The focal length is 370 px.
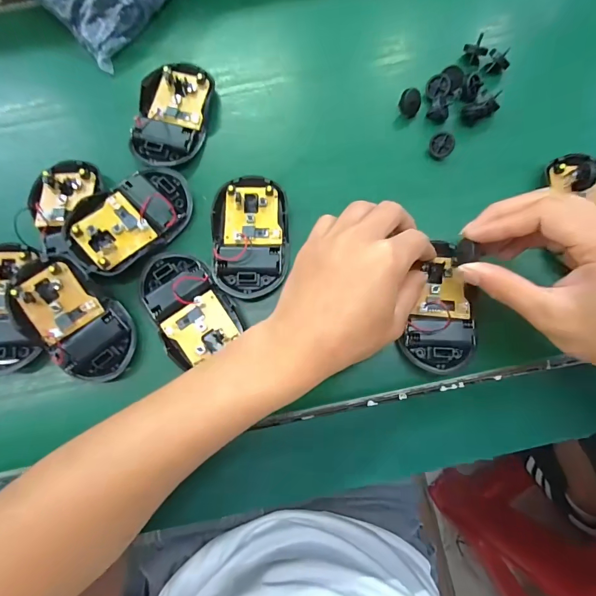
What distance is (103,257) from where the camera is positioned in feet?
0.874

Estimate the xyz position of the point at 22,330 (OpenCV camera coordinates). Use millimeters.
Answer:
(-190, 22, 254)

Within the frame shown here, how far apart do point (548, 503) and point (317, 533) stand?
2.029 ft

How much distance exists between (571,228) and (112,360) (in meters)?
0.301

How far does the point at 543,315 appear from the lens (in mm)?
218

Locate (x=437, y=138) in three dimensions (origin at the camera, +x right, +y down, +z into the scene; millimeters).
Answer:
(113, -129, 298)

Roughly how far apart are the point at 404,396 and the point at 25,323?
0.903 ft

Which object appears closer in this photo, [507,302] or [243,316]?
[507,302]

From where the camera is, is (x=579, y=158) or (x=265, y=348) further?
(x=579, y=158)

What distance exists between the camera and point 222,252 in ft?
0.911

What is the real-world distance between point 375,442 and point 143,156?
0.941 ft

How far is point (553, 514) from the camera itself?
71.5 cm

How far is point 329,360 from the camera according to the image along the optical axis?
20.6cm

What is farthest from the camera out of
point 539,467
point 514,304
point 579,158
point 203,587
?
point 539,467

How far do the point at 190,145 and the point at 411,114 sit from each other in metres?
0.188

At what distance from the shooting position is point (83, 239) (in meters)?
0.270

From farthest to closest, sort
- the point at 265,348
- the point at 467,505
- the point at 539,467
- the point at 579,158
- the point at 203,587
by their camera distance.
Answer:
1. the point at 467,505
2. the point at 539,467
3. the point at 203,587
4. the point at 579,158
5. the point at 265,348

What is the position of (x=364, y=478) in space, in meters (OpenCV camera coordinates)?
(0.046, 0.125, 0.255)

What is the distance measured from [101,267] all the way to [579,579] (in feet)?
3.055

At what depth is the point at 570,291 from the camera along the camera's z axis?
206 mm

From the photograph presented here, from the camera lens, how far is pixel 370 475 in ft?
0.841

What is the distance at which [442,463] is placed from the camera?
25.6 cm
